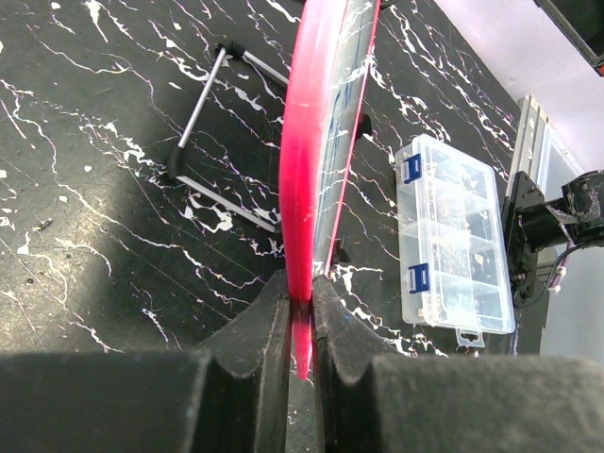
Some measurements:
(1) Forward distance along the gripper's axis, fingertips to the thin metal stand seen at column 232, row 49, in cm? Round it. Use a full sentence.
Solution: Ignoring sideways offset, the thin metal stand seen at column 232, row 49 is ahead of the fingertips along the gripper's pointing direction by 28 centimeters.
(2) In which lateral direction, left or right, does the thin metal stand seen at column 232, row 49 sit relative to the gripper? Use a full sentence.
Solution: To grasp the thin metal stand seen at column 232, row 49, the jaws have to slide left.
